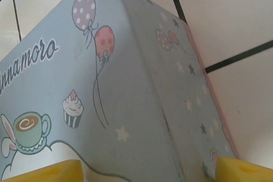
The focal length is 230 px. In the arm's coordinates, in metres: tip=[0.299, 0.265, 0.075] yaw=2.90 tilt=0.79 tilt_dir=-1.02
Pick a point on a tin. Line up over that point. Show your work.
Tin: at (104, 90)
Going straight down, the gripper lands at: (148, 170)
Gap right in the picture: about -0.011 m
Gap up in the picture: about 0.033 m
Picture right, in the arm's axes = (cos(yaw), sin(yaw)) = (cos(2.90), sin(2.90)) = (-0.971, 0.239)
Picture up, in the arm's axes = (-sin(yaw), cos(yaw)) = (-0.239, -0.971)
Move = gap right * picture right + gap up * picture up = -0.011 * (-0.971, 0.239) + 0.033 * (-0.239, -0.971) = (0.003, -0.035) m
Goal = tip + move = (0.299, 0.265) + (0.003, -0.035) = (0.302, 0.230) m
Distance to move = sqrt(0.003^2 + (-0.035)^2) = 0.035 m
Lined up before the move (within 0.02 m)? 0.035 >= 0.02, so no
